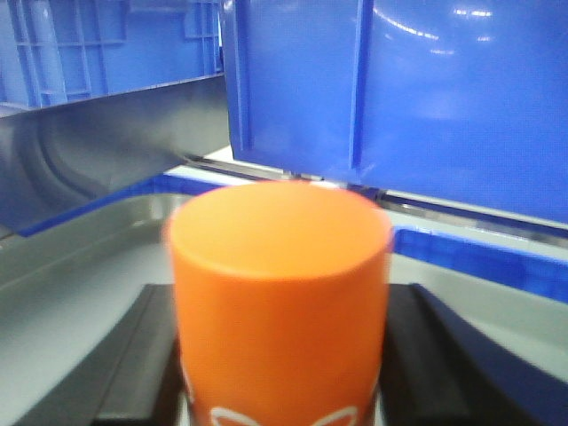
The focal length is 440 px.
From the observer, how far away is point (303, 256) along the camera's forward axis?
7.0 cm

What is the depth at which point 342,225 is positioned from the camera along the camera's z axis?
3.09 inches

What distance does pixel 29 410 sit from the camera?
0.218 feet

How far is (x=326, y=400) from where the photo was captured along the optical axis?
7.7 centimetres

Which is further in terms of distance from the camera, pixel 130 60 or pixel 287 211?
pixel 130 60

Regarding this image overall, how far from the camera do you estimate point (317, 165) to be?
1.167 feet

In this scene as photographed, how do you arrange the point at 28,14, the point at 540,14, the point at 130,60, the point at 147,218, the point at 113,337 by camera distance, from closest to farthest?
the point at 113,337 → the point at 540,14 → the point at 147,218 → the point at 28,14 → the point at 130,60

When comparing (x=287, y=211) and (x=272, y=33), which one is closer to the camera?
(x=287, y=211)

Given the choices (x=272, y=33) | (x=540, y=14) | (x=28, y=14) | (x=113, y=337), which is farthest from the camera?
(x=28, y=14)

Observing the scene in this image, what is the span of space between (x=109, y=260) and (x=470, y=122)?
0.24 metres

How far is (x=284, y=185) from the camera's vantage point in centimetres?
9.4

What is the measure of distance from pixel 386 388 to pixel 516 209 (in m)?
0.25

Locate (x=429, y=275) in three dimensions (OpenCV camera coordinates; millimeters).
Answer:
(77, 42, 237)

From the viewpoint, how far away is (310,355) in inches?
2.84

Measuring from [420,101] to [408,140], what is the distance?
0.03 m

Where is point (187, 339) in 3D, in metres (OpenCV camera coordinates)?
(-0.017, 0.025, 0.077)

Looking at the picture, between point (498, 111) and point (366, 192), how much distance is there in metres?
0.12

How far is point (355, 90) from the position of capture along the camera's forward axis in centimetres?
30.8

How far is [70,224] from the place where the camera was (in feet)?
0.85

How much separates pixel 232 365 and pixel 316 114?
11.14 inches

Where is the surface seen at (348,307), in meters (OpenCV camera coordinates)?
(0.010, 0.018, 0.072)

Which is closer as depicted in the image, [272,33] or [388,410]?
[388,410]

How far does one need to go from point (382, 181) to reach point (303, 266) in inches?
10.86
